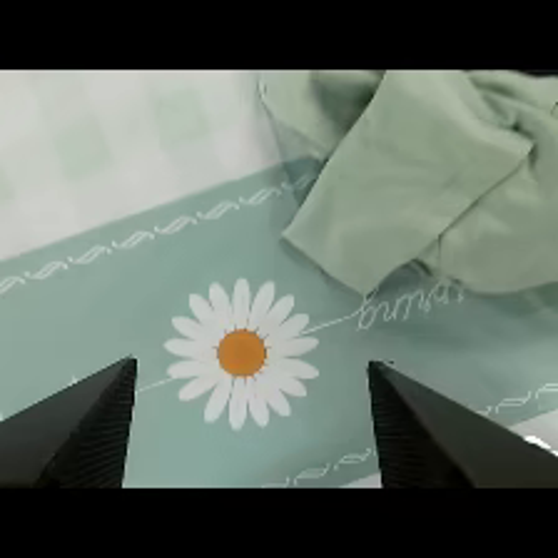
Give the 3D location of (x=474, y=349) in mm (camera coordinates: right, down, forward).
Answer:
(170, 49, 475)

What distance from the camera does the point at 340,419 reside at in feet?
1.541

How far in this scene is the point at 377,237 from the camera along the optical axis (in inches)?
18.17

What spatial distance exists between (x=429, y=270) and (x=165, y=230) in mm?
206

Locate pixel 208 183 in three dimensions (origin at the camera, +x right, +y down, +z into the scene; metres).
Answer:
(-0.039, -0.080, 0.451)

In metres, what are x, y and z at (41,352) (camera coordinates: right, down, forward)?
(-0.164, 0.048, 0.448)

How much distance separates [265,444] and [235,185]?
201 millimetres

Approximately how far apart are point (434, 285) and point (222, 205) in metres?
0.176

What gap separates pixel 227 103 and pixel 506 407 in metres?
0.325

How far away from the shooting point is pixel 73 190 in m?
0.444

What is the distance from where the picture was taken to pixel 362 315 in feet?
1.529

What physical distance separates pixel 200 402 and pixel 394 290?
174mm

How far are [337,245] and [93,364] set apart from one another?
20.7 centimetres

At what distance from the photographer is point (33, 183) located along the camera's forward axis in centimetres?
44.1

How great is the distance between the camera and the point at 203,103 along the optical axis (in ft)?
1.471

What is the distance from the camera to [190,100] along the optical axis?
44.8 cm

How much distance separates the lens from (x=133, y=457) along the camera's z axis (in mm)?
458

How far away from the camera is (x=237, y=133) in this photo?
0.451 metres
